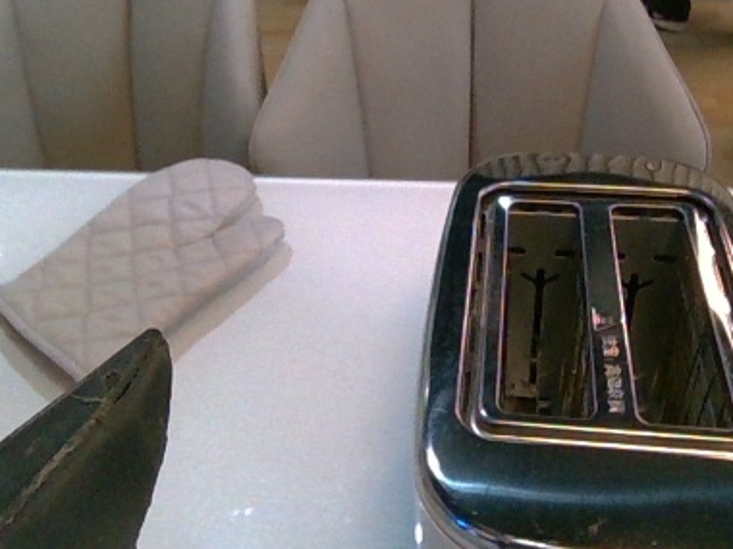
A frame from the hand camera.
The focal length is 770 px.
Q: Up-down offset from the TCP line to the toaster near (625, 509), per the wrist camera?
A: Around 150mm down, I think.
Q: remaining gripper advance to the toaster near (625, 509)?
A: Roughly 92mm.
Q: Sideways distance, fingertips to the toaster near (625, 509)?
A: It's 59mm to the right.
